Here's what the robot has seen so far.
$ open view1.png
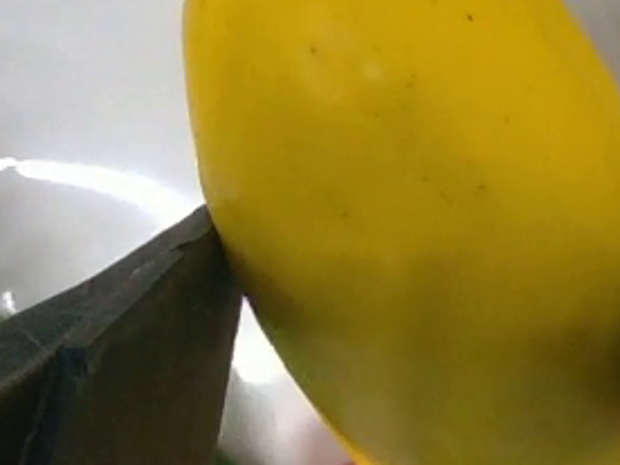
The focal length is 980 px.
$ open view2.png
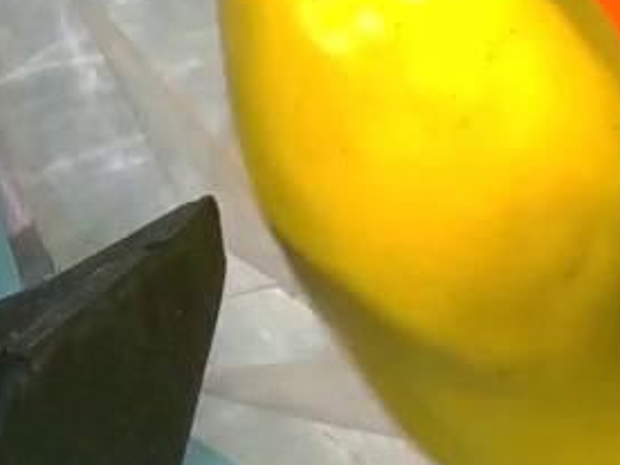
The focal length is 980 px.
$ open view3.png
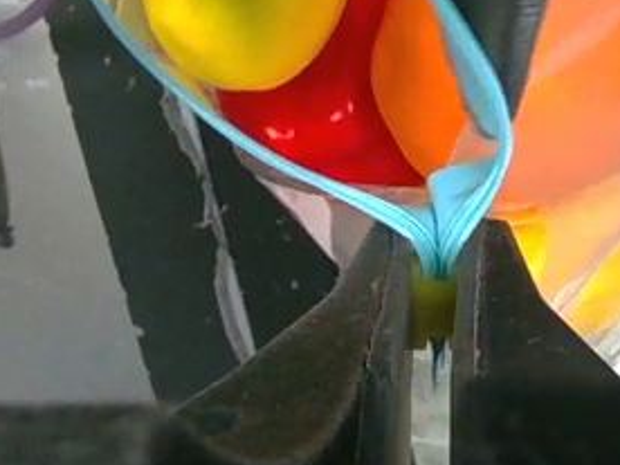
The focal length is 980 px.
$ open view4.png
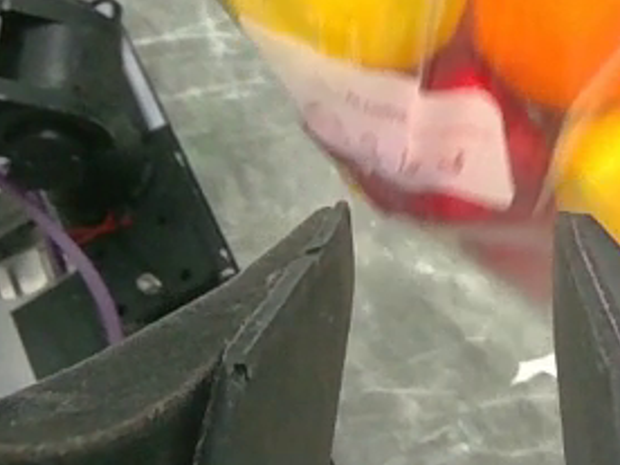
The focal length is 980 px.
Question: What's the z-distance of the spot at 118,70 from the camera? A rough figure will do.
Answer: 543 mm

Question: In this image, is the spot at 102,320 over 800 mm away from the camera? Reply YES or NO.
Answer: NO

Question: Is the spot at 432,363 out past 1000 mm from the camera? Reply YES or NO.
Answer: NO

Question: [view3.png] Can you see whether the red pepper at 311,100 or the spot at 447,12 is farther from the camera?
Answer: The red pepper at 311,100

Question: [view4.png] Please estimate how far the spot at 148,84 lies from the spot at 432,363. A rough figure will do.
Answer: 270 mm

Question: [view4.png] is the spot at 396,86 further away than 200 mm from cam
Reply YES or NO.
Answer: YES

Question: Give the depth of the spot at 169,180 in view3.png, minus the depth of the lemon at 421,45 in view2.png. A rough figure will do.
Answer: 371 mm

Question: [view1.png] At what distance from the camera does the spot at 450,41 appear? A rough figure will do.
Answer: 105 mm

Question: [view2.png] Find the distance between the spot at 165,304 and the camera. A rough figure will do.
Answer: 131 mm

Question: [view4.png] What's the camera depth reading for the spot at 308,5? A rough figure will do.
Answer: 313 mm

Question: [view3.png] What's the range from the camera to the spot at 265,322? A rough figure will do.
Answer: 507 mm

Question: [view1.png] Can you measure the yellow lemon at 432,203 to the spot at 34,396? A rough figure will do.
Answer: 45 mm

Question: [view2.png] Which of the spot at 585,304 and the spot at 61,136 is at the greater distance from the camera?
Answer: The spot at 61,136

